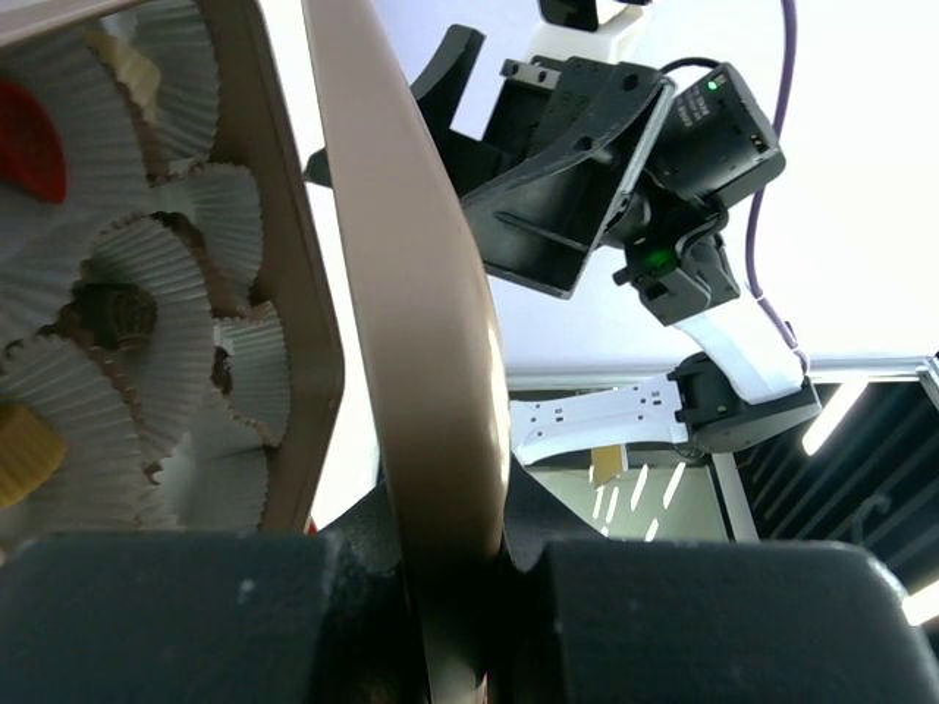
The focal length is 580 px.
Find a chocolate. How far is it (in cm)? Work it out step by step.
Position in the image: (115, 311)
Edges: (114, 285), (114, 351)
Apparent span = 351 - 285 = 66 px
Physical span ~ 2.1 cm
Depth = focal length * physical span / apparent span = 580 * 2.1 / 66 = 18.5 cm
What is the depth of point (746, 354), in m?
0.481
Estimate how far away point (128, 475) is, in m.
0.173
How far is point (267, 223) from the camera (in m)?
0.256
